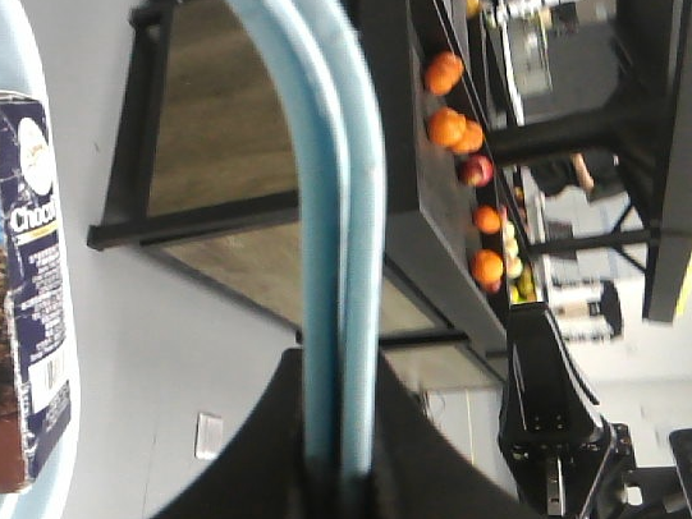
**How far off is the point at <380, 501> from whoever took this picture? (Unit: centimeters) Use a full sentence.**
The point at <380, 501> has a depth from the camera of 8.5 centimeters.

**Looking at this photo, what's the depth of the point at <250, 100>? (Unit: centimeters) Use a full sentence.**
In camera coordinates, the point at <250, 100> has a depth of 134.9 centimeters.

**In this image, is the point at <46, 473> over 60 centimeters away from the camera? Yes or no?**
no

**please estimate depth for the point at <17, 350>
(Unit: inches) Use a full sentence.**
The point at <17, 350> lies at roughly 8.7 inches from the camera.

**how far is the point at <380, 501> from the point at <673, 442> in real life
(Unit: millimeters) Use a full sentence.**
Going straight from the point at <673, 442> to the point at <380, 501> covers 346 millimeters.

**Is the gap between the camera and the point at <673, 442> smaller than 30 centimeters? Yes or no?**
no

